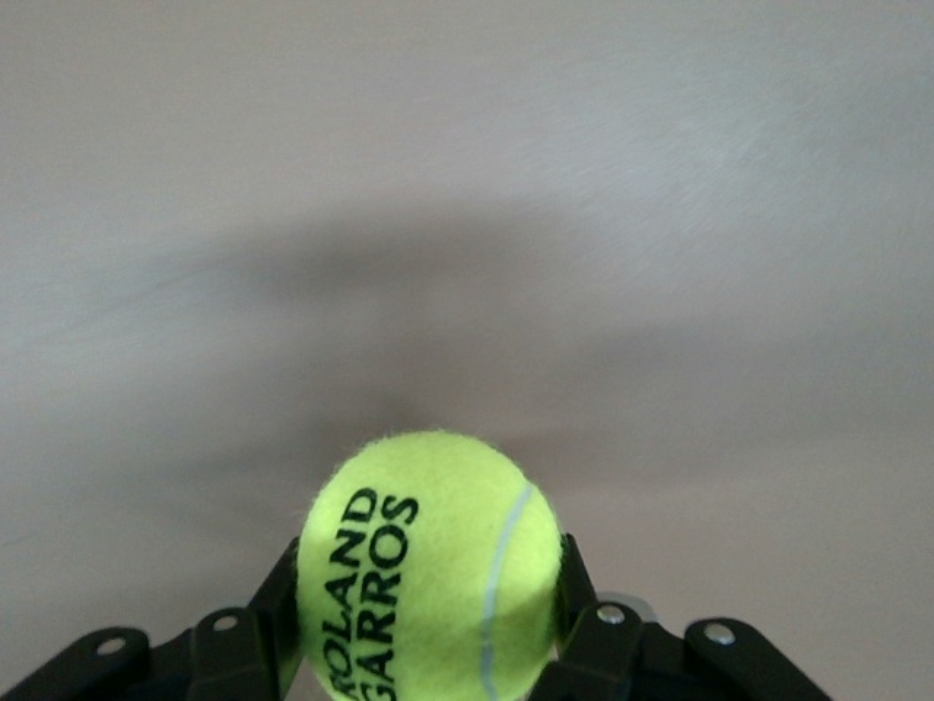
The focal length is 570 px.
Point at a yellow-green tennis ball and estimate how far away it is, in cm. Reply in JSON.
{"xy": [429, 546], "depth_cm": 11.2}
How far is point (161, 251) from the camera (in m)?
0.234
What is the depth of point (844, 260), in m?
0.216
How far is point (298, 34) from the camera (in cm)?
21.2
